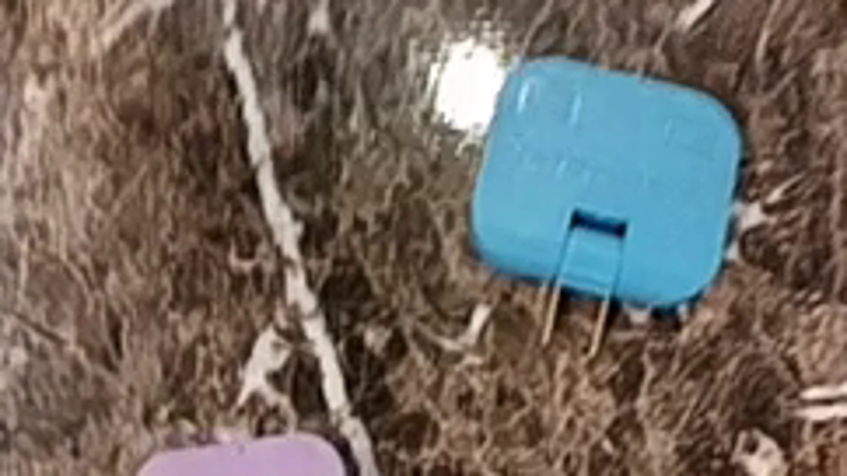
If the goal is to get the light blue charger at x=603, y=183 nearer the photo's vertical midline, should I tap its left or right side?

Right.

Which side of the frame, left or right, holds the light blue charger?

Right.

